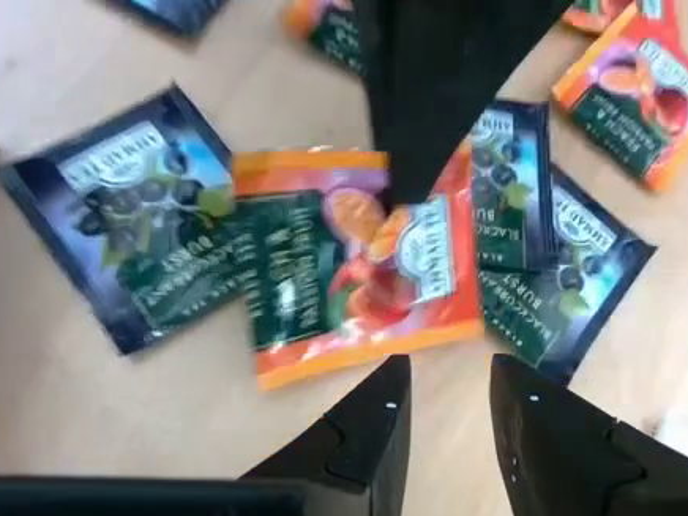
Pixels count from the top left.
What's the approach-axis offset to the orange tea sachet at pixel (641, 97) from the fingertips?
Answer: 149 millimeters
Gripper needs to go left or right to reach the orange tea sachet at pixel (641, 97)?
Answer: right
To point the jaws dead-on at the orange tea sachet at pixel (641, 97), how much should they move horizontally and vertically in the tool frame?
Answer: right 103 millimeters; up 60 millimeters
